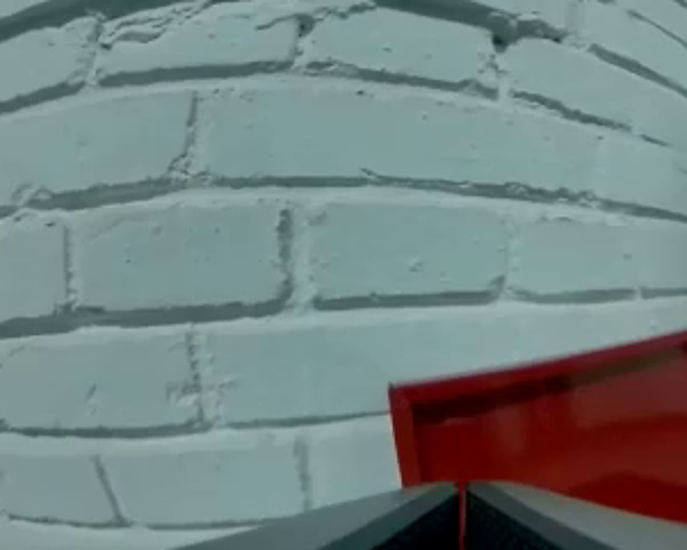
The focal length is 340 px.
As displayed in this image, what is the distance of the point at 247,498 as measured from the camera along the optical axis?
7.17 inches

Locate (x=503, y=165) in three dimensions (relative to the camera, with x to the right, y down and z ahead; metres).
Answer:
(0.092, -0.068, 0.186)

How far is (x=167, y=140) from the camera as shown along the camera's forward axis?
177 millimetres

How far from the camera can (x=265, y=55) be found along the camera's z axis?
0.584 feet

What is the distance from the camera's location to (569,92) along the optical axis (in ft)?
0.614

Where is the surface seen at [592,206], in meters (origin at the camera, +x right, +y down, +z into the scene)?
(0.163, -0.050, 0.189)

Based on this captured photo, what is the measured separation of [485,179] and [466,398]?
0.130 m

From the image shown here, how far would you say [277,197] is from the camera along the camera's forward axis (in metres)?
0.180

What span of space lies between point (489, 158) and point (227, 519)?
0.867ft

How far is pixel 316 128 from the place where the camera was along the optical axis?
18.0cm

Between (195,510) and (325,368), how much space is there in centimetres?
11.9

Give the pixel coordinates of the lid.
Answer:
(589, 425)

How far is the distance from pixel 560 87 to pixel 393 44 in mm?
115

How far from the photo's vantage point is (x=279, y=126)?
17.9cm

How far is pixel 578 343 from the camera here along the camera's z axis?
0.623 ft
